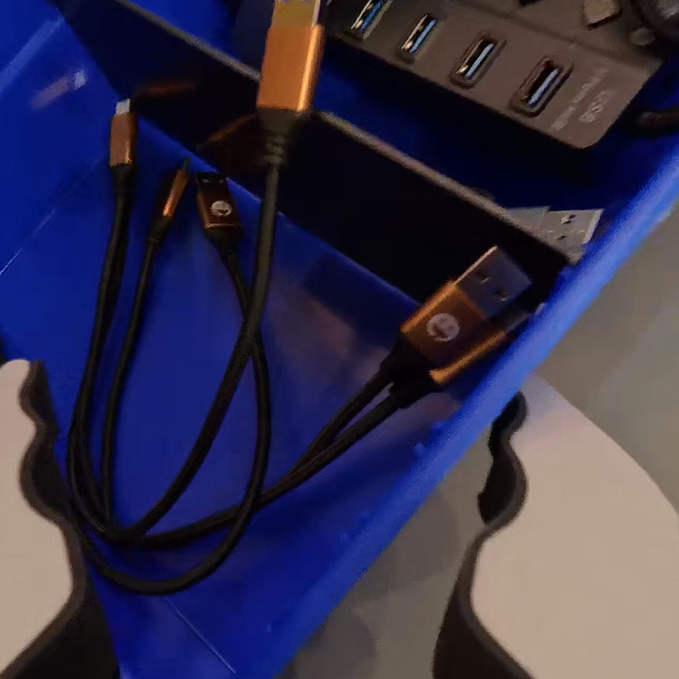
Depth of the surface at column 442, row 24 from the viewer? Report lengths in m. 0.200 metres
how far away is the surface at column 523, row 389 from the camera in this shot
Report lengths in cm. 11.8 centimetres
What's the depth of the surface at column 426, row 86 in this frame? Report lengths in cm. 20.1 centimetres
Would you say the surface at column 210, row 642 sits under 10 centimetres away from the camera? no
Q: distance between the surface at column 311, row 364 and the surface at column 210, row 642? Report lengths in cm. 9.4 centimetres
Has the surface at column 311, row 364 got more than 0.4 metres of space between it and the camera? no
